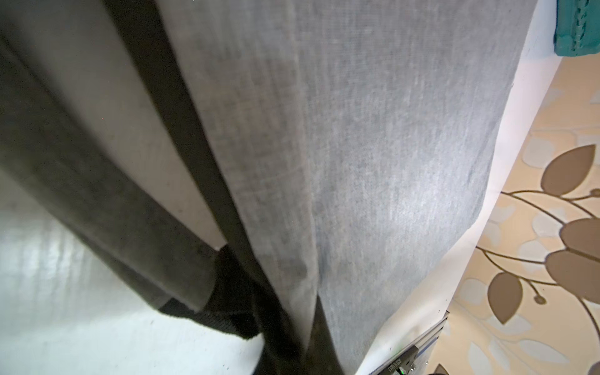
> Which way should the end effector shift to line up with the grey cloth at 348,98, left or right? Reply in plain English.
With the gripper as reference, the grey cloth at 348,98 sits to the right.
> Is the grey cloth at 348,98 beyond where the jaws end up after a 4 centimetres advance along their pointing direction? (Y/N)
N
> in my own camera frame should I move up or down so I'm pointing straight at the grey cloth at 348,98
Reply in plain English.
Going by the hand-eye camera, the hand must shift toward the grey cloth at 348,98 up.
